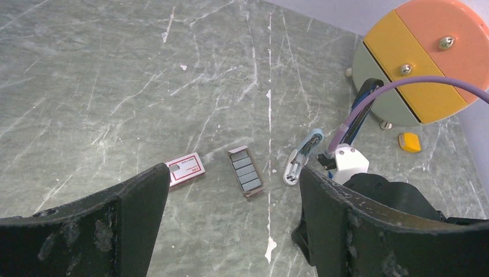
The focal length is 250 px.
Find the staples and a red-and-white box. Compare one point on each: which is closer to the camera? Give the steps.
Staples: at (245, 171), depth ≈ 43.1 cm
Red-and-white box: at (184, 169), depth ≈ 38.6 cm
Depths: 38.6 < 43.1
Closer to the camera: red-and-white box
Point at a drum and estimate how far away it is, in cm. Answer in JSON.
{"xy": [377, 66], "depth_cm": 52.5}
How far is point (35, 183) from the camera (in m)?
0.33
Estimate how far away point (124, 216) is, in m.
0.09
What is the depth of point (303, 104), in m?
0.54
